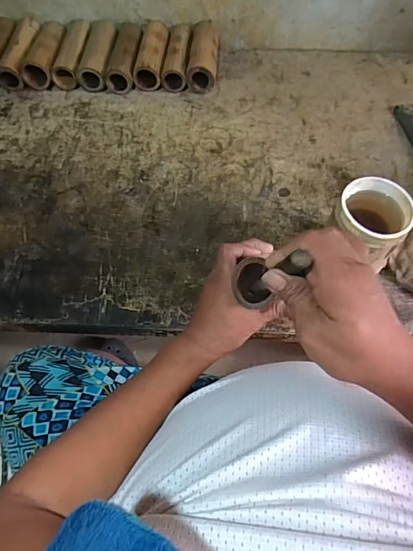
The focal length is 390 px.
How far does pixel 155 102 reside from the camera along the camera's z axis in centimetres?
78.9

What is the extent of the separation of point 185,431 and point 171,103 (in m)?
0.654

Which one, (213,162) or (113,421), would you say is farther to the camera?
(213,162)

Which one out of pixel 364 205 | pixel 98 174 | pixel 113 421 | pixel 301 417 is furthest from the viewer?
pixel 98 174

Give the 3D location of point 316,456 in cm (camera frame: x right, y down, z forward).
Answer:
(8.2, 13.5, 29.5)

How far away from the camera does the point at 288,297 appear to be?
0.296 meters

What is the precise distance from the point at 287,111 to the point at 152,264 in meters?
0.430

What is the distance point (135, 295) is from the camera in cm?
59.1

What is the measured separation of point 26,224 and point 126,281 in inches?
8.35

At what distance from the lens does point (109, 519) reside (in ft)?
0.701

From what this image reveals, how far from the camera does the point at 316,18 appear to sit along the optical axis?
0.825 metres

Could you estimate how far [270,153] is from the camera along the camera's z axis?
2.345ft

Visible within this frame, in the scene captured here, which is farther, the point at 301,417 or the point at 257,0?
the point at 257,0

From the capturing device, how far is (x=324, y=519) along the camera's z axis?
0.839 feet

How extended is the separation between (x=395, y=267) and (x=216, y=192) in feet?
1.013

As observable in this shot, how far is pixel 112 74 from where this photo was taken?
772 mm

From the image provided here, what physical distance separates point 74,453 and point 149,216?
396 mm

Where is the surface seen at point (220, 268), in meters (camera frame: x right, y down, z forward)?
(0.016, -0.008, 0.437)

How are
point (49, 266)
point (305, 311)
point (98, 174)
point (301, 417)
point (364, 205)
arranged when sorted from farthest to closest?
point (98, 174), point (49, 266), point (364, 205), point (301, 417), point (305, 311)

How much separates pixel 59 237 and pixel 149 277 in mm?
173

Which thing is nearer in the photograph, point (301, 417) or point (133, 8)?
point (301, 417)

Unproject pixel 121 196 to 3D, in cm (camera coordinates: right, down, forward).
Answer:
(-14.8, -13.8, 67.5)

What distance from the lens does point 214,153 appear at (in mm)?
717
